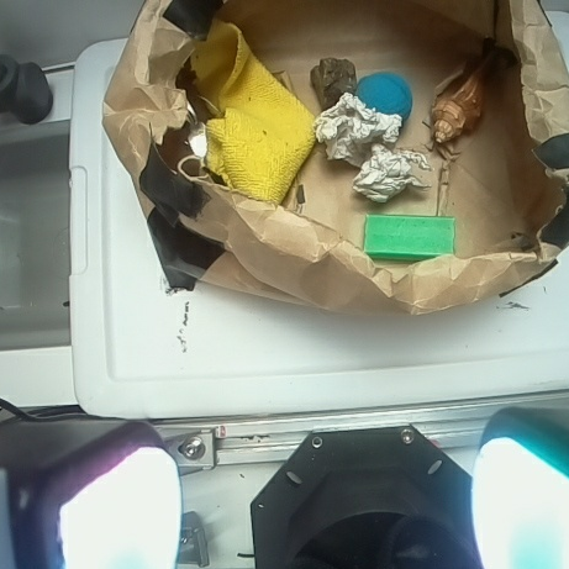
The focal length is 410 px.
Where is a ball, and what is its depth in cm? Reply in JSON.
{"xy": [384, 94], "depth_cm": 25.9}
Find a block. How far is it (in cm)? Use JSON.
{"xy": [409, 238], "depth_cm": 27.5}
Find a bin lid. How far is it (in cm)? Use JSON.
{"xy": [347, 340], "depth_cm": 29.0}
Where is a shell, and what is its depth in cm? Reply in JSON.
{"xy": [458, 110], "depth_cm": 26.7}
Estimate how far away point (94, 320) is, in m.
0.296
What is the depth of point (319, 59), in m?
0.295
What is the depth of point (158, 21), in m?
0.205
